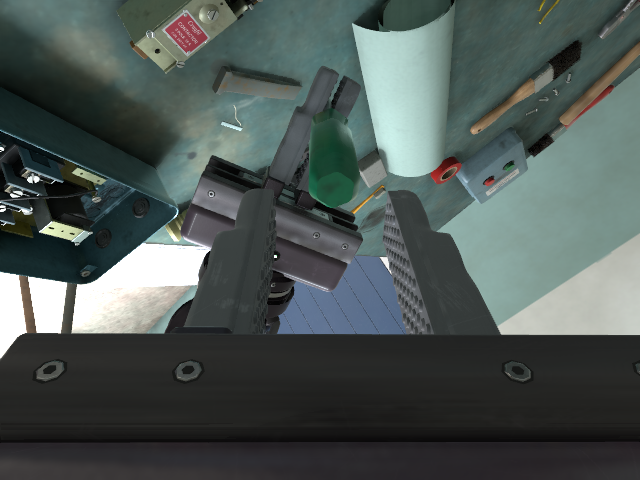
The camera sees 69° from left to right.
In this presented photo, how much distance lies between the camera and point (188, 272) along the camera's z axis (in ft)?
7.466

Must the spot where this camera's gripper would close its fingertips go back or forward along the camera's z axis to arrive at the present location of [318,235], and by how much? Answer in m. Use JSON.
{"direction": "forward", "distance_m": 0.137}

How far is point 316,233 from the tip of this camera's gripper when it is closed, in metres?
0.136

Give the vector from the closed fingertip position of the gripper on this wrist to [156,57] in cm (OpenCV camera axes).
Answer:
(-13.1, -13.3, 19.7)

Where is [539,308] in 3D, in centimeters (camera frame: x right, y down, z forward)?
(78.7, 24.6, 165.9)

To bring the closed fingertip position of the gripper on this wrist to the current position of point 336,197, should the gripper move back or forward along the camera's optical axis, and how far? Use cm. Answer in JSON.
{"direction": "forward", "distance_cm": 2.7}

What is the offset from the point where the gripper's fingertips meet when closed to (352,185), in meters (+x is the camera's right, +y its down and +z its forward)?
(0.010, -0.013, 0.024)

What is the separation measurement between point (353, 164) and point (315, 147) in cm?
2.4

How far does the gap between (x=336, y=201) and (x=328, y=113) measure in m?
0.074

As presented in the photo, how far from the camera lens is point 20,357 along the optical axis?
7.2 centimetres

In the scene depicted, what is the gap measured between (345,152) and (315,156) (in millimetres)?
13

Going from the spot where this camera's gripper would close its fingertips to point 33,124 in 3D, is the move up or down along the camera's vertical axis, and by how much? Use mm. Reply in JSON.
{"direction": "up", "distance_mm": 82}

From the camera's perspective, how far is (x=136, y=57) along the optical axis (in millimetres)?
403

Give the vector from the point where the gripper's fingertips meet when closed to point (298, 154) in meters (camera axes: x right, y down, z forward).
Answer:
(-0.017, -0.045, 0.126)

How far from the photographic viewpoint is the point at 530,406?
0.216 ft

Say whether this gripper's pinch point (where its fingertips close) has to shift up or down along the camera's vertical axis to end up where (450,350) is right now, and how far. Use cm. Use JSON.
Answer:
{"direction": "down", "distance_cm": 2.7}

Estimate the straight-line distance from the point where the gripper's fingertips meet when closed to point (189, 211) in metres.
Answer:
0.152

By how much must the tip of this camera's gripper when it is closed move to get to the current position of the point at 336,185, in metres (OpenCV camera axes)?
(0.003, -0.013, 0.024)

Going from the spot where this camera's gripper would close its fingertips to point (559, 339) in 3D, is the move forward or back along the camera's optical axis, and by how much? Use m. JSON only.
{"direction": "back", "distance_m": 0.086}

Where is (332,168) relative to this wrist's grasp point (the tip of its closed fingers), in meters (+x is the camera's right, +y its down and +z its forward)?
(0.001, -0.020, 0.022)
